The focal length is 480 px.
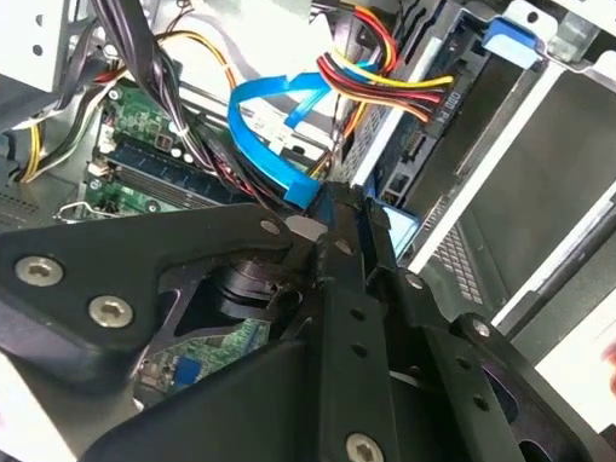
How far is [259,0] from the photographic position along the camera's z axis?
0.299 metres

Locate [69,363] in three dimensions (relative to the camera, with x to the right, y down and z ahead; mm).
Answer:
(-32, 18, 65)

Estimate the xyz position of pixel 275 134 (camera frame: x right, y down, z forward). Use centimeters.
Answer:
(-1.9, -5.6, 28.3)

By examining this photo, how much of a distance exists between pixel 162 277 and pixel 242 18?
261mm

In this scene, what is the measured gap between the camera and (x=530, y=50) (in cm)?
14.9

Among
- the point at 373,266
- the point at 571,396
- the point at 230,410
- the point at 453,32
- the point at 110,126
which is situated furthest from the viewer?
the point at 571,396

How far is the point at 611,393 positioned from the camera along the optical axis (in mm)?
435

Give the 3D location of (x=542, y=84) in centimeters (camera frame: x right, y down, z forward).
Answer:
(8.0, -5.0, 16.3)

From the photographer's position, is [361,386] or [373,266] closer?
[361,386]

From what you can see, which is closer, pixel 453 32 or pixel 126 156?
pixel 453 32

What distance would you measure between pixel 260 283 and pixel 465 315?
2.07 inches

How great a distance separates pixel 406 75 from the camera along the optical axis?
0.184m

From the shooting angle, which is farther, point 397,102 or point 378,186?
point 378,186

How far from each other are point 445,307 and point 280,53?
19.4 centimetres

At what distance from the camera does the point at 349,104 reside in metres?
0.293

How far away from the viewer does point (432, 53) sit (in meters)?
0.167

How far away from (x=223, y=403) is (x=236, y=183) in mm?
228

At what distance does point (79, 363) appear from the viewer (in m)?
0.064

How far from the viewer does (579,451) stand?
8.7 cm

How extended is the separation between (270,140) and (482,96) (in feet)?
0.464

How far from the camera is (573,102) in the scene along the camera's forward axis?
0.812 ft

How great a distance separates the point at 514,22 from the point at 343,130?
122 millimetres

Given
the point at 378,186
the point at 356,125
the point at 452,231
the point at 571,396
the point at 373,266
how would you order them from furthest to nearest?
the point at 571,396 > the point at 452,231 > the point at 356,125 > the point at 378,186 > the point at 373,266
